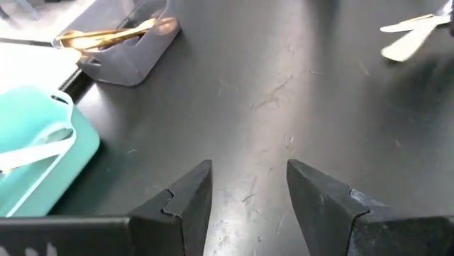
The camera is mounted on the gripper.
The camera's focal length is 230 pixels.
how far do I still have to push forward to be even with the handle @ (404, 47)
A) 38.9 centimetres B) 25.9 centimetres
B
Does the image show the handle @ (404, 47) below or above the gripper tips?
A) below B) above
B
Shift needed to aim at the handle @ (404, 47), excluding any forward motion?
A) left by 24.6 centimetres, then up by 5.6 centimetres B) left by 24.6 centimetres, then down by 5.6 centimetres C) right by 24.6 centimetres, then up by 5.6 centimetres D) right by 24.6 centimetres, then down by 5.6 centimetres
C
